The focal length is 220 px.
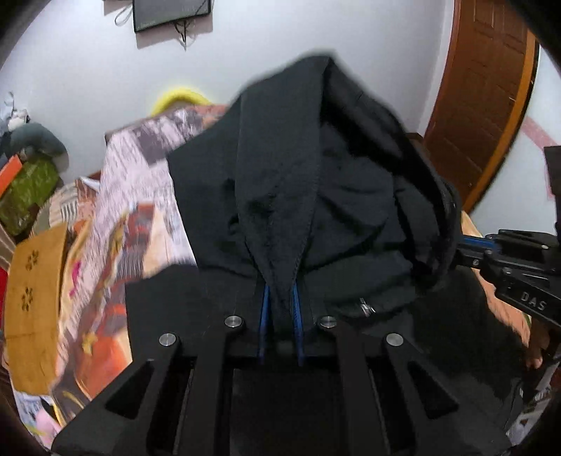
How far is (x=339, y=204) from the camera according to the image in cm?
15.3

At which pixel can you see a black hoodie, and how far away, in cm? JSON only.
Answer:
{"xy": [315, 175], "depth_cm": 12.1}

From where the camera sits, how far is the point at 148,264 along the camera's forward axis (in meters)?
0.289

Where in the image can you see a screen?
[172,12]

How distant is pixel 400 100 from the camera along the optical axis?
1371 millimetres

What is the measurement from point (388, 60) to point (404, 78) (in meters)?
0.246

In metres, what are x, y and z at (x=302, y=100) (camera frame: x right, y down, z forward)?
(0.015, -0.087, 0.131)

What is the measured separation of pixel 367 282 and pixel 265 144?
0.113 metres

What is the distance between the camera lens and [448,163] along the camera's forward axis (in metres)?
1.433

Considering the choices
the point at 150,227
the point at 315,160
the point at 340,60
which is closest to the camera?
the point at 315,160

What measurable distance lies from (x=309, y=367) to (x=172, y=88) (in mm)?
1290

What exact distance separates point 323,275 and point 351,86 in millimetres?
151

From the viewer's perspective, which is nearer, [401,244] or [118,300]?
[401,244]

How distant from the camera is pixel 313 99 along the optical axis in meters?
0.130

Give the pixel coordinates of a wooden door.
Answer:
(483,105)

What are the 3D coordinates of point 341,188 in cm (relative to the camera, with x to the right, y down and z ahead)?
(4.8, -2.9, 16.3)

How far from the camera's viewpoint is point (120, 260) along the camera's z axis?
285 mm

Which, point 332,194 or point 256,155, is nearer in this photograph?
point 256,155

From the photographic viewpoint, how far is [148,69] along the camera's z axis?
0.737 m

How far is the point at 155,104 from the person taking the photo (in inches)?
35.78
